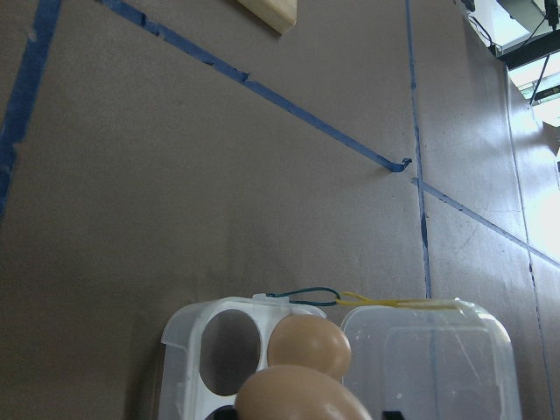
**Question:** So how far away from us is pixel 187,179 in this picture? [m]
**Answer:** It's about 0.248 meters away.

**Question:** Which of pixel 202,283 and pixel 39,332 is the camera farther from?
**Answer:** I'd go with pixel 202,283.

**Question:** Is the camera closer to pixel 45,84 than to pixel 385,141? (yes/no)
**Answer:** yes

